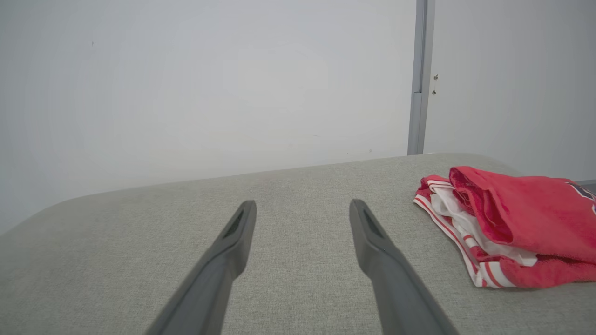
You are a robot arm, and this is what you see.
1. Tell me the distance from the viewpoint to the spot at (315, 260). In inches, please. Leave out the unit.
10
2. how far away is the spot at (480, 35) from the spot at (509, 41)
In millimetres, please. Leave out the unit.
85
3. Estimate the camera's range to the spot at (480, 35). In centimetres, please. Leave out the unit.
58
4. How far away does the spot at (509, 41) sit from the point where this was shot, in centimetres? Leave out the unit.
58
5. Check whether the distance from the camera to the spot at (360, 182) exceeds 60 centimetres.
no
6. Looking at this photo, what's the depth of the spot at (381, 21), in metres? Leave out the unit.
0.53
